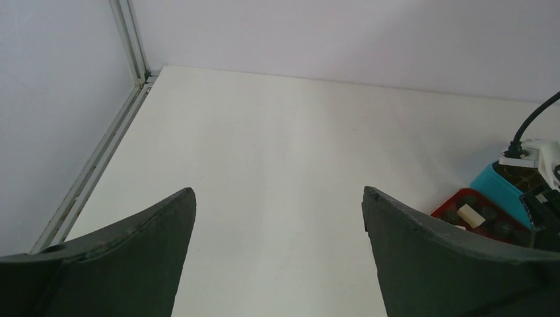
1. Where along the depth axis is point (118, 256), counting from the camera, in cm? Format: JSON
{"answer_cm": 7.8}
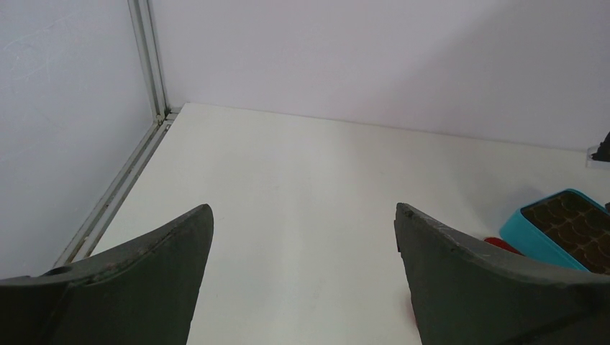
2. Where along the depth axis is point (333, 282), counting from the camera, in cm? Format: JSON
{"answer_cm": 43.5}
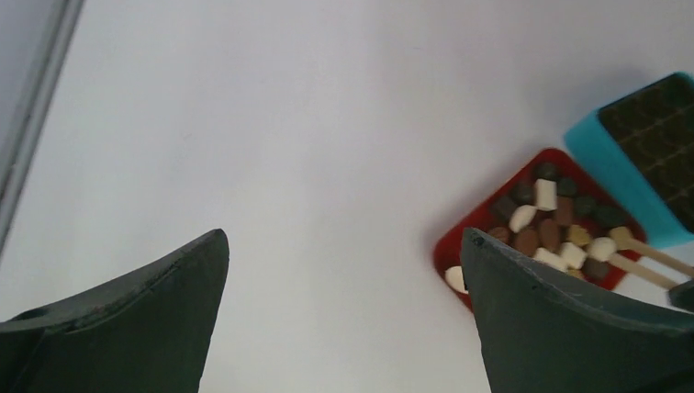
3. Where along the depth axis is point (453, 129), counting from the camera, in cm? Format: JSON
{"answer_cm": 51.0}
